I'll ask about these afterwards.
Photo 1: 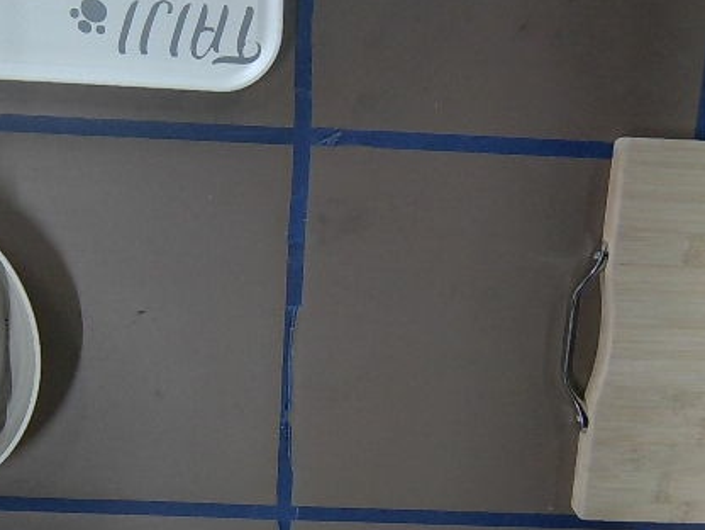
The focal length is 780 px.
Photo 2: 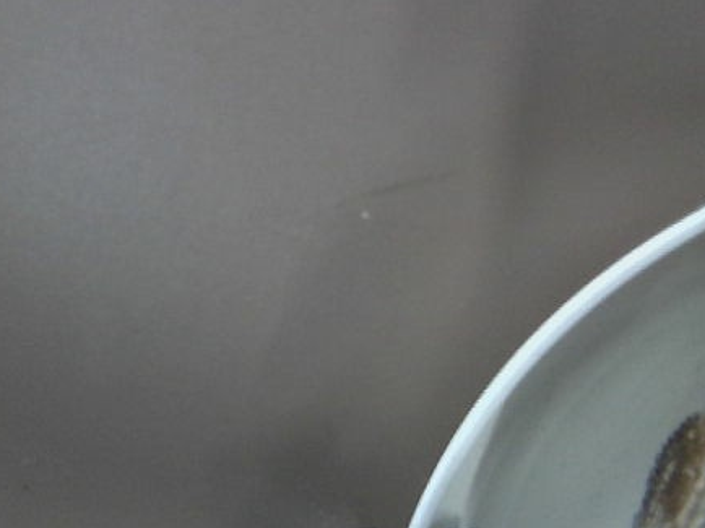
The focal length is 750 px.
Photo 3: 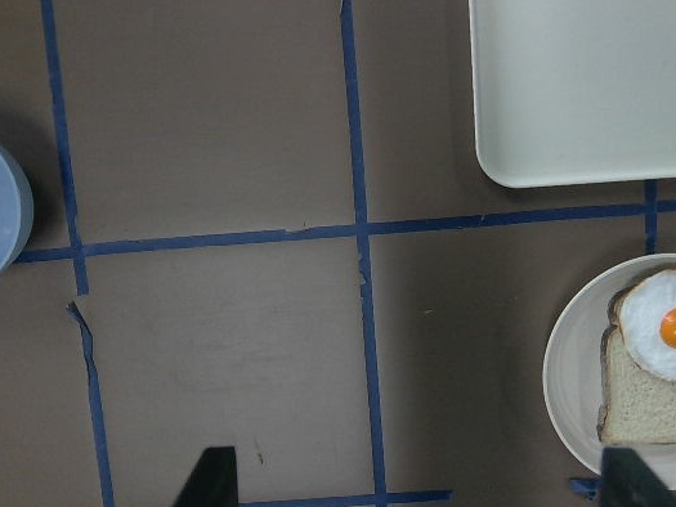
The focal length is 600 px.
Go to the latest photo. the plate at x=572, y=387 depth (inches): 19.7
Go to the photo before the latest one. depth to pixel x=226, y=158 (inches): 5.7
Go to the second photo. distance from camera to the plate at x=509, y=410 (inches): 5.6
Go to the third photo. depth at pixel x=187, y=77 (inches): 19.6
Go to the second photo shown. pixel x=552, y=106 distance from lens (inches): 5.8
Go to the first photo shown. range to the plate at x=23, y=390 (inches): 18.3
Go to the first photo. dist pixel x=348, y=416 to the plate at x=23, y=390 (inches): 7.8
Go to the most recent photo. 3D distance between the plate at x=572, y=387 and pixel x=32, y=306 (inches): 18.5
